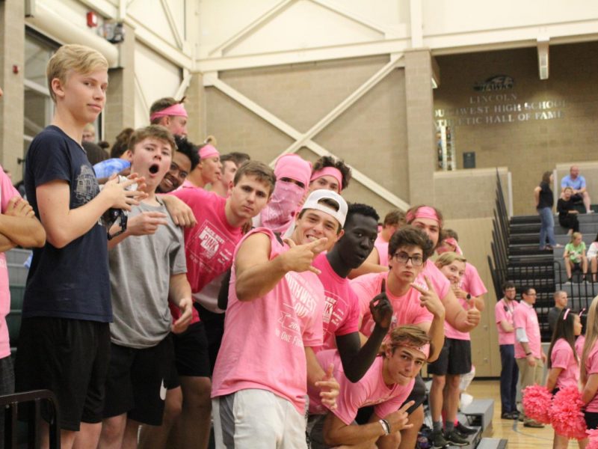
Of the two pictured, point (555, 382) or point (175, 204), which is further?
point (555, 382)

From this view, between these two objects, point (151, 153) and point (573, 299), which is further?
point (573, 299)

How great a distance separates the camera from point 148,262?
362 centimetres

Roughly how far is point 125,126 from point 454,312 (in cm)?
1020

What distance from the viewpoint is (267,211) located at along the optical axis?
13.6 ft

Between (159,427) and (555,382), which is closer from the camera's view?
(159,427)

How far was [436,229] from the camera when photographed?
585 centimetres

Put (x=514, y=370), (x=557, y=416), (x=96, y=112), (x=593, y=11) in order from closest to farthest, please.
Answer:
(x=96, y=112) < (x=557, y=416) < (x=514, y=370) < (x=593, y=11)

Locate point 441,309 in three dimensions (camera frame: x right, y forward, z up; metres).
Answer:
(0.85, 4.50, -0.50)

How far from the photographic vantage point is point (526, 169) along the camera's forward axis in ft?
65.5

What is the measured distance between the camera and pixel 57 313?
110 inches

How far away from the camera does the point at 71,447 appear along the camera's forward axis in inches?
112

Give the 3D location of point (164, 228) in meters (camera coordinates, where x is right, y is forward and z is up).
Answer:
(-0.66, 3.75, -0.02)

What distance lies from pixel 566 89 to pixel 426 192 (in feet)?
20.3

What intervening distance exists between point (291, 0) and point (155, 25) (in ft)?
11.1

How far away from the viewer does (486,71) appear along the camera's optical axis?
20308 mm

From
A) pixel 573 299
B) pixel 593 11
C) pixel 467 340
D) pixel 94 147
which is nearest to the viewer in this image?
pixel 94 147

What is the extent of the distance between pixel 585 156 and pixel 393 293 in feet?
54.3

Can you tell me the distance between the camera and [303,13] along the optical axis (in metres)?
17.9

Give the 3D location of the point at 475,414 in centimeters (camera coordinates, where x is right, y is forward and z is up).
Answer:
(186, 802, -200)

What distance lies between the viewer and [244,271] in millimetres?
3065

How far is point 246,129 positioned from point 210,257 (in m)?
14.1

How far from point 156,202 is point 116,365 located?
861 mm
